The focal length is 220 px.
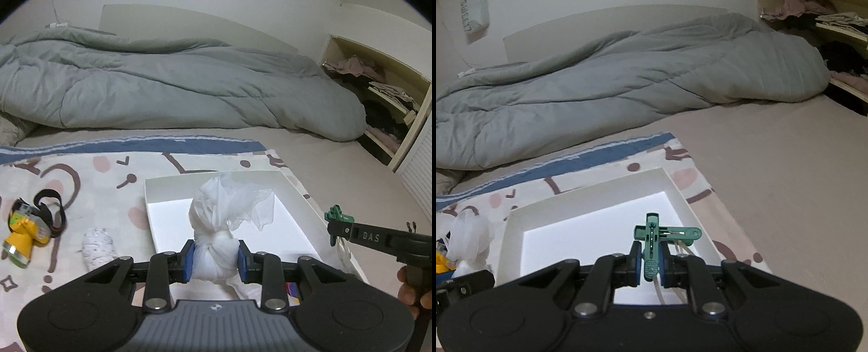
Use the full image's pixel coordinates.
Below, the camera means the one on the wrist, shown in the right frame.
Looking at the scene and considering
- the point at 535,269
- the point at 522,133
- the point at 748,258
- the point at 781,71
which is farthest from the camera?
the point at 781,71

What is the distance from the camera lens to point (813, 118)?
585mm

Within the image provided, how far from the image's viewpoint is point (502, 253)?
0.25 m

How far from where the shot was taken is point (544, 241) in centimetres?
31.4

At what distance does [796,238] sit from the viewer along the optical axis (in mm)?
277

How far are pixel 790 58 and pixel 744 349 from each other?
0.98 m

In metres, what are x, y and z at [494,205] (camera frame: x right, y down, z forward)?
(-0.327, 0.055, 0.365)

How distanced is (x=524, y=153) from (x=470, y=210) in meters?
0.23

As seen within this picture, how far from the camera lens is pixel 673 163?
40.5cm

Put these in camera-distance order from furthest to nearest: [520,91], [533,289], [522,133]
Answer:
1. [520,91]
2. [522,133]
3. [533,289]

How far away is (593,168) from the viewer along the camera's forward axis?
17.23 inches

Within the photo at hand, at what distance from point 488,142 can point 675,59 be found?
62.5 cm

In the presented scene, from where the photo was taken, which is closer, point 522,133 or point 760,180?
point 760,180

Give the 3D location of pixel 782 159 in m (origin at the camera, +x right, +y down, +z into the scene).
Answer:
(0.296, -0.043, 0.432)

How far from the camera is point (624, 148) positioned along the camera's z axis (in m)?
0.50

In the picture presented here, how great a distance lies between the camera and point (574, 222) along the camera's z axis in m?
0.34

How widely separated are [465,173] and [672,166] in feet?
2.34

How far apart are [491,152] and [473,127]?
5.06 inches

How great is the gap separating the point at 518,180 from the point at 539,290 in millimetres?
457

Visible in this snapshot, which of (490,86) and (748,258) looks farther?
(490,86)

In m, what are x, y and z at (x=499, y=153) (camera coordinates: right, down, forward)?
(-0.436, -0.074, 0.515)

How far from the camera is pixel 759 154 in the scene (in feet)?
1.50

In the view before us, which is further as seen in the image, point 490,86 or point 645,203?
point 490,86
